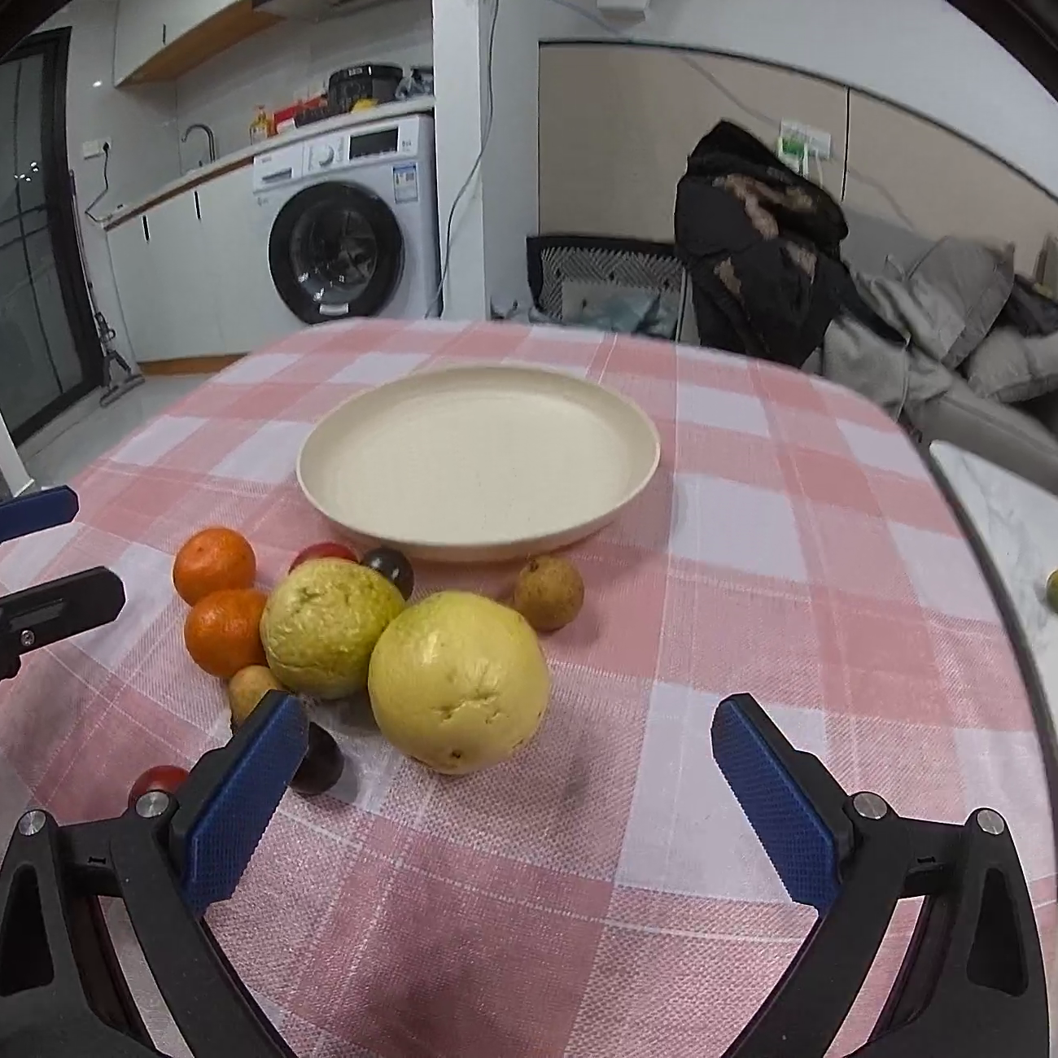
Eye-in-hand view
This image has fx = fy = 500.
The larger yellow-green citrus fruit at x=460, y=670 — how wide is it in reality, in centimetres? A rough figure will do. About 5 centimetres.
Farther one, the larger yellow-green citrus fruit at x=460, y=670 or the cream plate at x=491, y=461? The cream plate.
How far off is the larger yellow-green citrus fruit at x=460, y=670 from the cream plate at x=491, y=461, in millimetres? About 182 millimetres.
